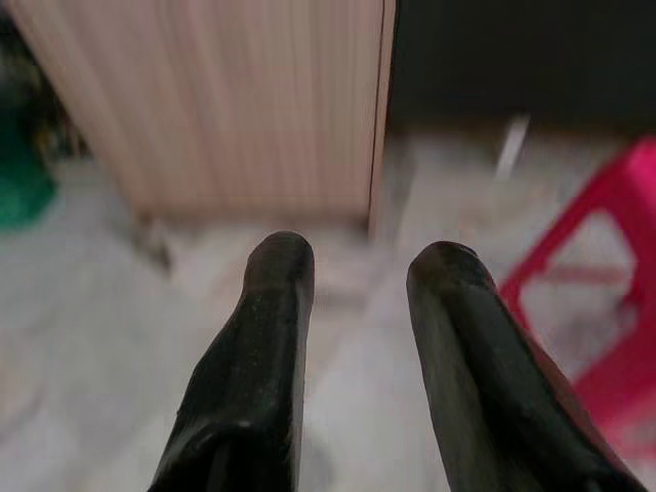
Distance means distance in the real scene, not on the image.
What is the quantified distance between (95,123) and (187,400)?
895mm

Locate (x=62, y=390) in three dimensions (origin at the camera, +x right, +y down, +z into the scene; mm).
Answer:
(-520, 281, 805)

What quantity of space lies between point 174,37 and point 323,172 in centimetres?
36.1

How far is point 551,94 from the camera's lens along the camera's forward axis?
0.893 m

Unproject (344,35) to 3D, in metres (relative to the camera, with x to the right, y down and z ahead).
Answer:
(0.023, -0.326, 0.645)

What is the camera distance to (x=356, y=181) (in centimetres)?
88.5

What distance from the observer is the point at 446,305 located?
0.244ft

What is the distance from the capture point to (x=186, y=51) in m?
0.678

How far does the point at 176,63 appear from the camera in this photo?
69.3cm

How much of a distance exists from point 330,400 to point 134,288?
0.502 m

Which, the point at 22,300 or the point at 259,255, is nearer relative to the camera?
the point at 259,255

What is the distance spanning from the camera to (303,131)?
0.793 m

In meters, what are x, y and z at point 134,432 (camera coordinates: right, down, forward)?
(-0.357, 0.341, 0.758)

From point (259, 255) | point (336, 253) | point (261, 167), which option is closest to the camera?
point (259, 255)

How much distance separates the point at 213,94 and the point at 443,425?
2.492ft

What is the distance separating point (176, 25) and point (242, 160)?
0.275 meters

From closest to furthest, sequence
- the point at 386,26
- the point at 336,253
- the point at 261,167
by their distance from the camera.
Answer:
the point at 386,26 < the point at 261,167 < the point at 336,253

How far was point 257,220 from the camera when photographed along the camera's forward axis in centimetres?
106.2

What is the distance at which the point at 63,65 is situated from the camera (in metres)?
0.706

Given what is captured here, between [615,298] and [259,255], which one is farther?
[615,298]

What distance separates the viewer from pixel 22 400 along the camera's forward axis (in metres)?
0.797

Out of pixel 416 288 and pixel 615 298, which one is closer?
pixel 416 288

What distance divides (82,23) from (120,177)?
33.2 cm
